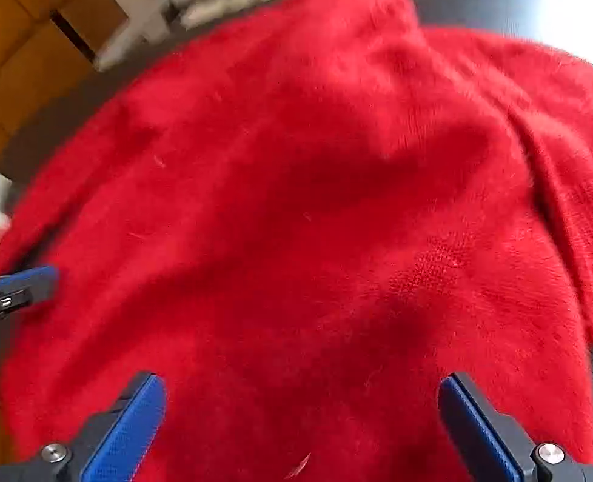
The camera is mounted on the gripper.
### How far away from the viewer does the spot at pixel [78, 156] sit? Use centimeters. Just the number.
35.2

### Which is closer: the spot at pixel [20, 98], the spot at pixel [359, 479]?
spot at pixel [359, 479]

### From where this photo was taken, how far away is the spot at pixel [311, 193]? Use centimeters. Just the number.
17.8

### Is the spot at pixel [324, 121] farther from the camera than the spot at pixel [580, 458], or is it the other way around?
spot at pixel [324, 121]

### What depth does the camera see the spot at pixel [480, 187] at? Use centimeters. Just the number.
15.4

